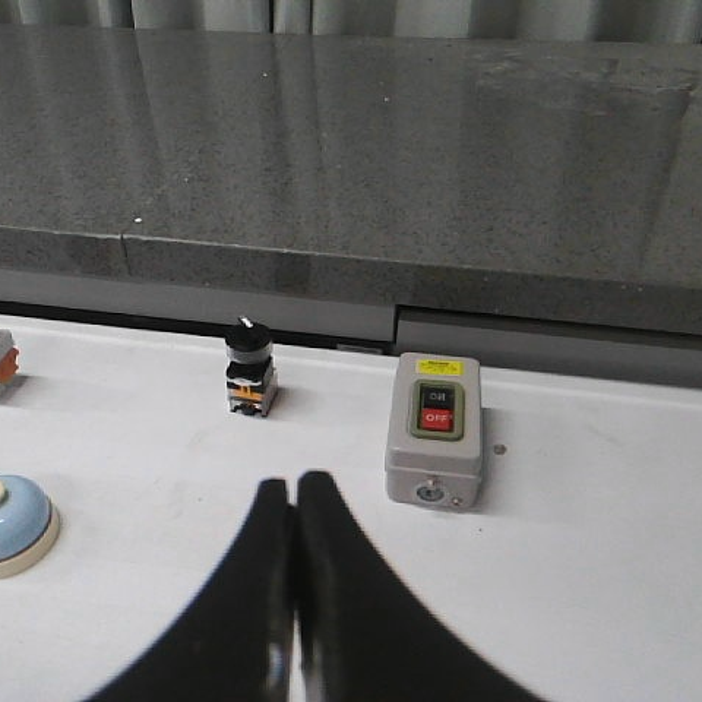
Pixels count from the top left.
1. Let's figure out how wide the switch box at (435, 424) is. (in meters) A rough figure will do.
0.06 m
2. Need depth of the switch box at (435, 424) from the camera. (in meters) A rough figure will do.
0.45 m
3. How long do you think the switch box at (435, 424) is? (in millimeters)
104 mm
